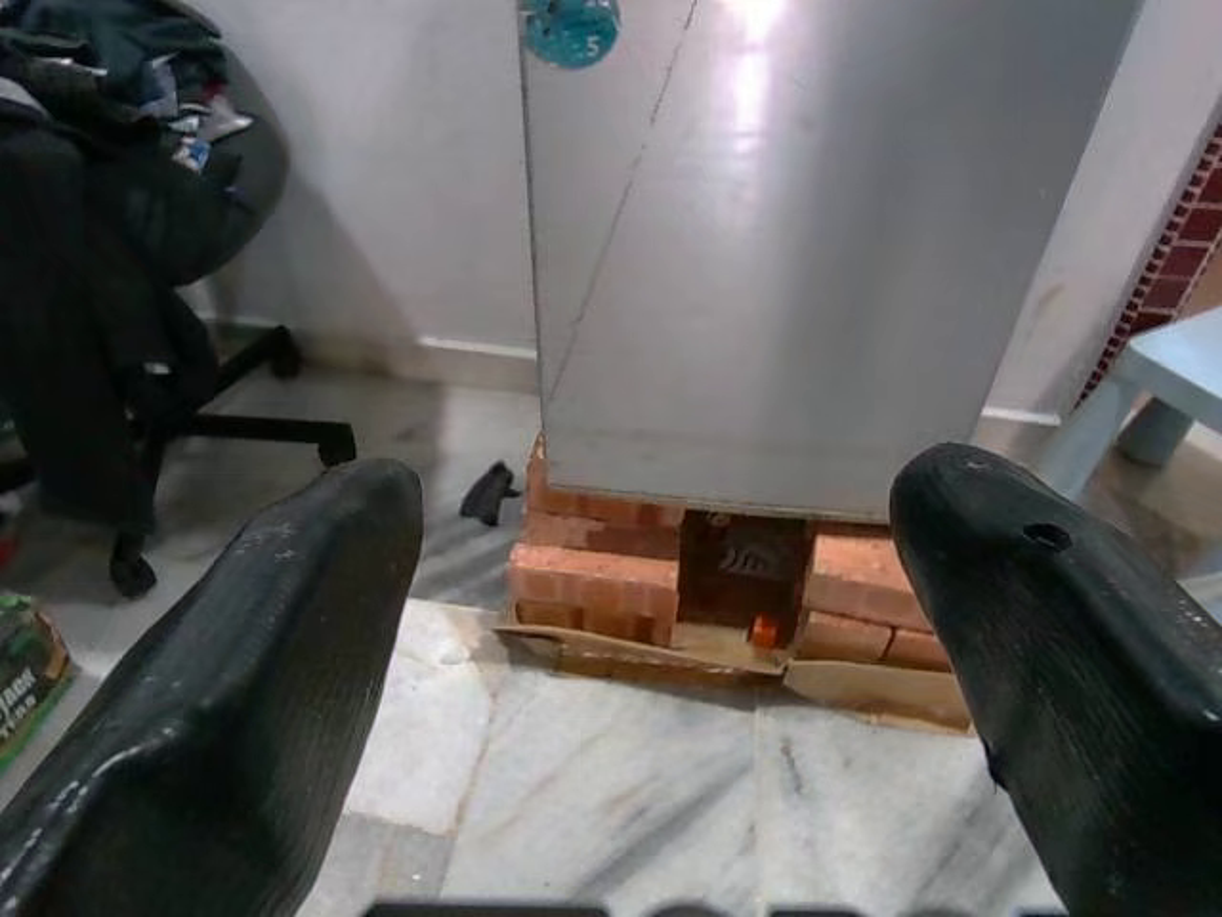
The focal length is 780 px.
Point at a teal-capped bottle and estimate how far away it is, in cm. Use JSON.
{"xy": [569, 33], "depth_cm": 59.2}
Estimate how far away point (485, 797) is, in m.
0.86
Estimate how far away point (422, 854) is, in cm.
81.8
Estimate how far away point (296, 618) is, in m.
0.07
